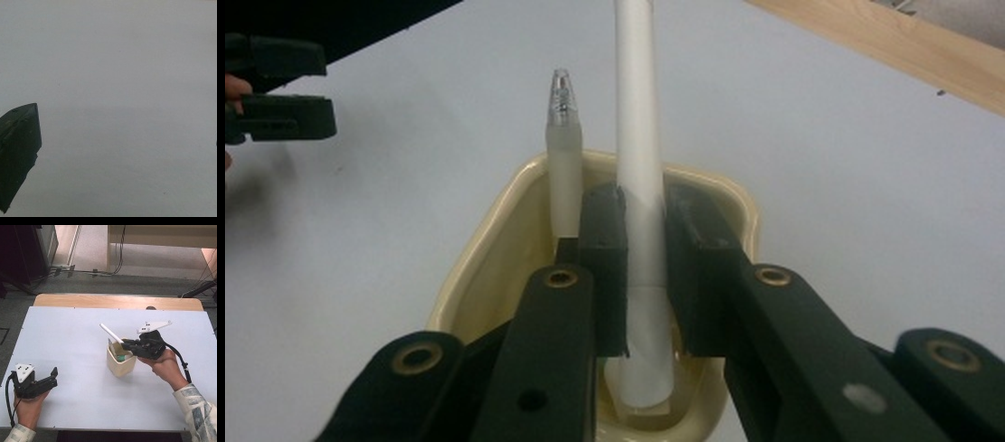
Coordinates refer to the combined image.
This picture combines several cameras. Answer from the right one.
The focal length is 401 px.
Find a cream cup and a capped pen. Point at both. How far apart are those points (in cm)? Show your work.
Cream cup: at (501, 240), depth ~ 13.2 cm
Capped pen: at (564, 157), depth ~ 13.0 cm
Gap across the image ~ 3.4 cm
Depth gap = 13.2 - 13.0 = 0.2 cm
Distance = sqrt(gap across the image**2 + depth gap**2) = sqrt(3.4**2 + 0.2**2) = 3.4 cm
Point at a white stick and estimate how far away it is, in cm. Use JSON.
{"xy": [636, 138], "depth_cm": 10.9}
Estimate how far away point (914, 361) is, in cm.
5.9
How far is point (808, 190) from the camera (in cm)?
24.4
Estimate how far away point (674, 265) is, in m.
0.093
